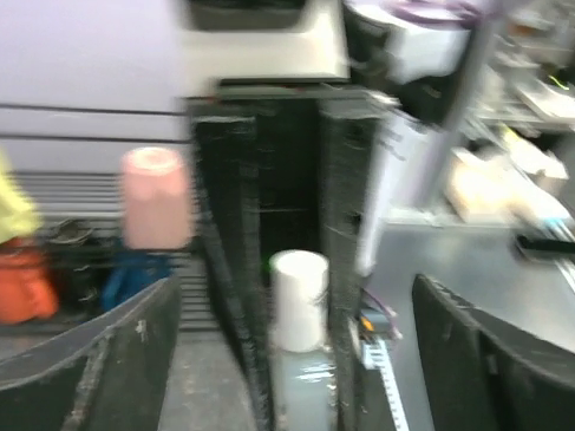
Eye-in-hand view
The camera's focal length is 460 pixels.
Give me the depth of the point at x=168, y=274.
approx. 64.9 cm
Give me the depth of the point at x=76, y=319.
approx. 64.4 cm
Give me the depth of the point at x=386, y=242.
approx. 84.8 cm
